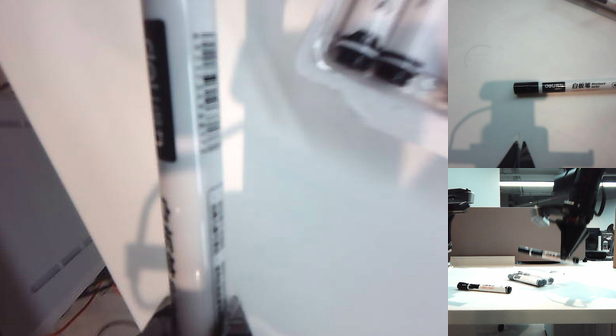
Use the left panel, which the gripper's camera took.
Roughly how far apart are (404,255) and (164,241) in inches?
4.42

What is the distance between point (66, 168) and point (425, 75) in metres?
0.16

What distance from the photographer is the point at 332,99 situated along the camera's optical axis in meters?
0.15

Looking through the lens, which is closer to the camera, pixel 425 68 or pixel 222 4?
pixel 425 68

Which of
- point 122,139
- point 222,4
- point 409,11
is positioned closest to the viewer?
point 409,11

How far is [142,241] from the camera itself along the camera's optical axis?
7.13 inches

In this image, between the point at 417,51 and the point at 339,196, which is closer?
the point at 417,51

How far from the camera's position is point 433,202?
151 millimetres

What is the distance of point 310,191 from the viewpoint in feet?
0.52

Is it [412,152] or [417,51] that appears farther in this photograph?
[412,152]

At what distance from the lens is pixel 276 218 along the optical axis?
165 mm

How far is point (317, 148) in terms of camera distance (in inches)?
6.07

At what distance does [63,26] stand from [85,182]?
0.238 ft

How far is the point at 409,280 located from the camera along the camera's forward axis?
0.16 meters

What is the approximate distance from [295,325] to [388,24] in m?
0.14

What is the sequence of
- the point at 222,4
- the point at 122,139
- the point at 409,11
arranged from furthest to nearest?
the point at 122,139
the point at 222,4
the point at 409,11

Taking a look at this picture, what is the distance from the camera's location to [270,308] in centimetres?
17.6

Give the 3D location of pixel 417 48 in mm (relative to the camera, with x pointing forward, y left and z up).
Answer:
(122, -66, 41)

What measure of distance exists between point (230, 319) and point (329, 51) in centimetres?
10.6

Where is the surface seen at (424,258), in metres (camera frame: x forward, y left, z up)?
(0.157, -0.089, -0.040)

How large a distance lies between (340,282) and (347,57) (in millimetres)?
101

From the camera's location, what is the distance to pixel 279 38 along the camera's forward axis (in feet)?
0.48

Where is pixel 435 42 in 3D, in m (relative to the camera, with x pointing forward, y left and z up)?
(0.121, -0.072, 0.043)
